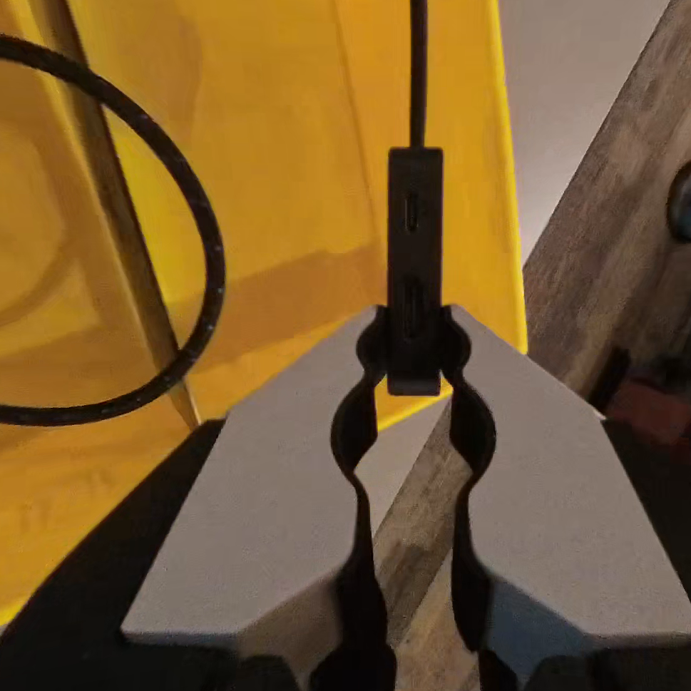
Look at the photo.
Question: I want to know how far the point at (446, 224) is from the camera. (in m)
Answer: Approximately 0.280 meters.

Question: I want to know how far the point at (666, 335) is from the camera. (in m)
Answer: Approximately 1.718 meters.

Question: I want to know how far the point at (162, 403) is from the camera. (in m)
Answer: Approximately 0.294 meters.

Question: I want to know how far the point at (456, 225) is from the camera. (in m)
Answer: Approximately 0.274 meters.

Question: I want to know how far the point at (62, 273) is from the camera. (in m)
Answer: Approximately 0.268 meters.

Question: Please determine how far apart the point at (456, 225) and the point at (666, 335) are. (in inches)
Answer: Approximately 68.9 inches.

